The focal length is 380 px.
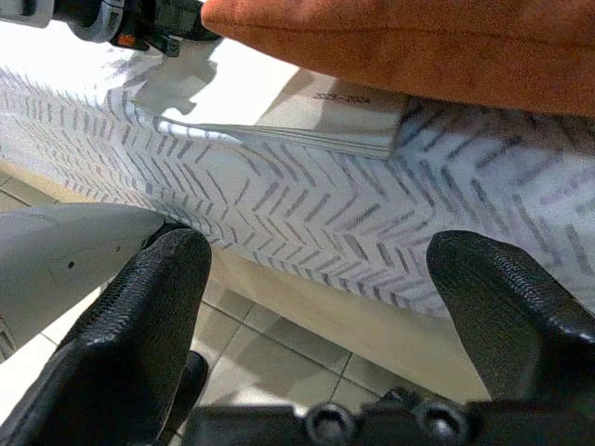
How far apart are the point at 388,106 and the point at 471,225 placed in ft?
0.274

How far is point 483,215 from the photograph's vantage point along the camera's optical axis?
0.666 ft

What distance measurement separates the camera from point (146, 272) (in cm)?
7.2

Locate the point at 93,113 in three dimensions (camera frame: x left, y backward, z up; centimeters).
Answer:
(18.1, -33.7, 9.3)

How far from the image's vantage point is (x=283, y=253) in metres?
0.344

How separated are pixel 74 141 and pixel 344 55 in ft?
1.140

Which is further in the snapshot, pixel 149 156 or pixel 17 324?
pixel 149 156

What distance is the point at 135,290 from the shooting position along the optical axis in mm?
67

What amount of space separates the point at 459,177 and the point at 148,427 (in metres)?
0.190

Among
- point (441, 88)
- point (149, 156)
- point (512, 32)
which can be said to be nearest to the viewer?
point (512, 32)

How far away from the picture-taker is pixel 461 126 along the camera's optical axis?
208 mm

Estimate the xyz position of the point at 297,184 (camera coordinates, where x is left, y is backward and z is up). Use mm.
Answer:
(-1, -262, 23)

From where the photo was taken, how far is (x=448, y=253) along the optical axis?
0.090m

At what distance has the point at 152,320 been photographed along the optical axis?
6.5 centimetres

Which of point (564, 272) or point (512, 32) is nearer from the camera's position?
point (512, 32)

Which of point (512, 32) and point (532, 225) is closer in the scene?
point (512, 32)

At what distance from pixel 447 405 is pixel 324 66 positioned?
0.161 meters

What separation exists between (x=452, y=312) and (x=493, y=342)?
1.8 centimetres

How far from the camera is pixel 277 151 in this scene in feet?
0.827

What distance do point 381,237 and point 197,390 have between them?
0.500 meters

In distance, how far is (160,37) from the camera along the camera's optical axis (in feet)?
0.928

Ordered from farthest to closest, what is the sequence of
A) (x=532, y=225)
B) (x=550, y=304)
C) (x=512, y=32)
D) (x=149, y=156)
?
(x=149, y=156) > (x=532, y=225) > (x=512, y=32) > (x=550, y=304)

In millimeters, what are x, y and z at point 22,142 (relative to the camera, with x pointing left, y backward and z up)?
(352, -486, 97)
